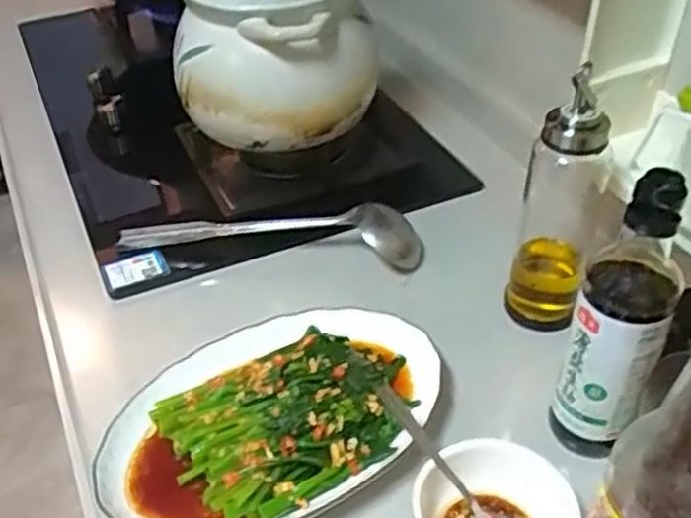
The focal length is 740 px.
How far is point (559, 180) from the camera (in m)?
0.62
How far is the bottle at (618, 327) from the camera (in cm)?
52.9
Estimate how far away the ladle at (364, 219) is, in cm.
79.7
